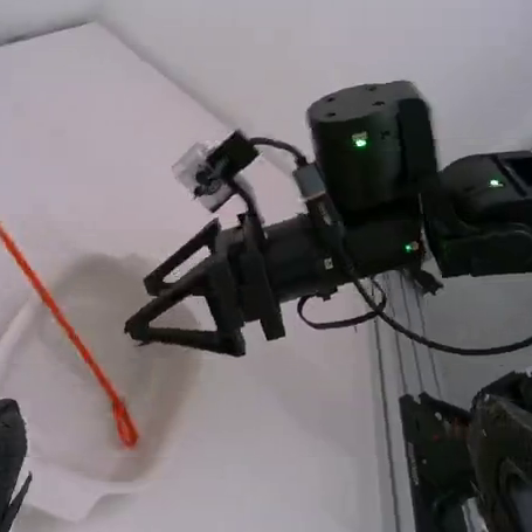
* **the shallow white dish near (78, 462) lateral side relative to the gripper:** Left
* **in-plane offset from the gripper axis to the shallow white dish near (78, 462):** Left by 120 mm, then down by 202 mm
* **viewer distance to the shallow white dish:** 323 mm
